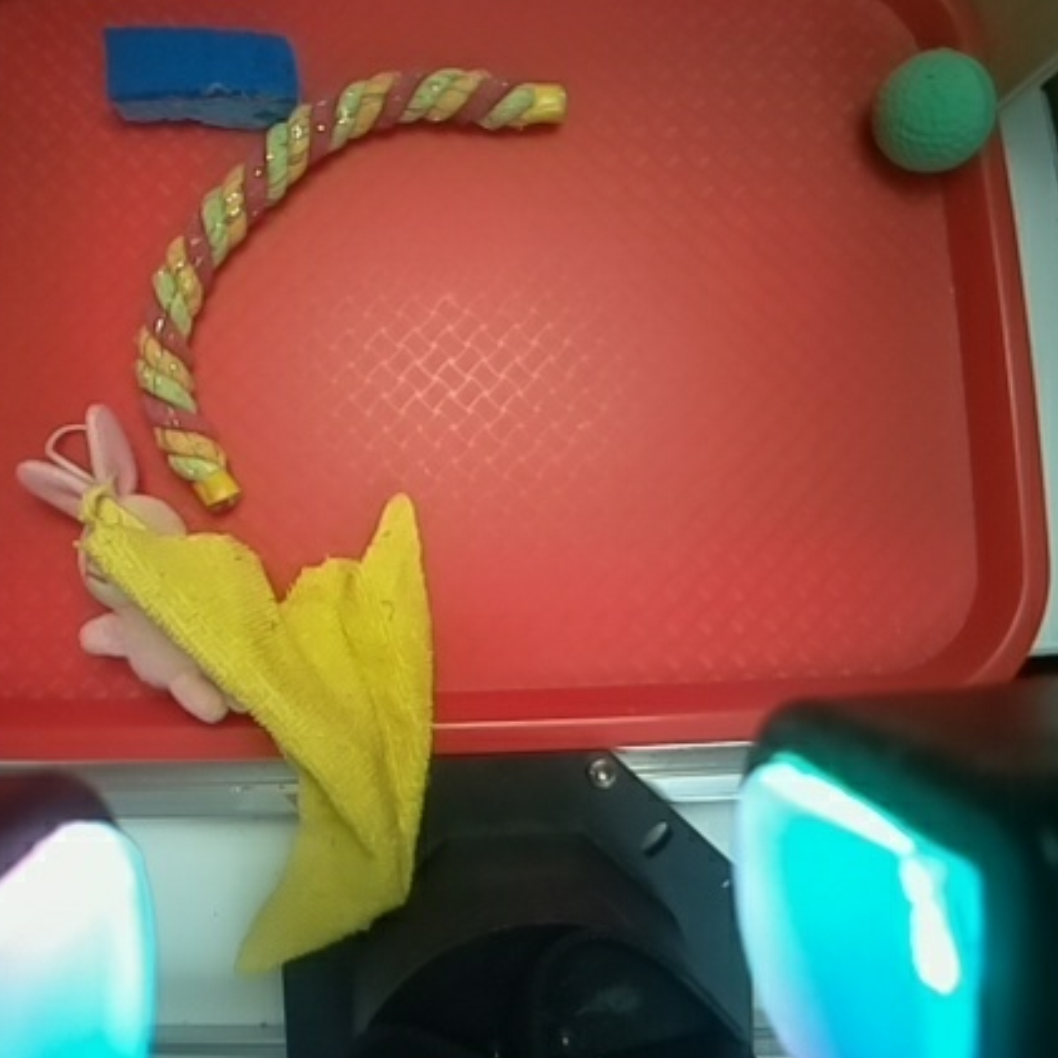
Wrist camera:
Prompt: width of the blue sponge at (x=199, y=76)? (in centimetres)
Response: 3.3

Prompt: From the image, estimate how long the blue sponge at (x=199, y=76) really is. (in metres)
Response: 0.067

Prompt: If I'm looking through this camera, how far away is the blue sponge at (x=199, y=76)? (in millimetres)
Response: 281

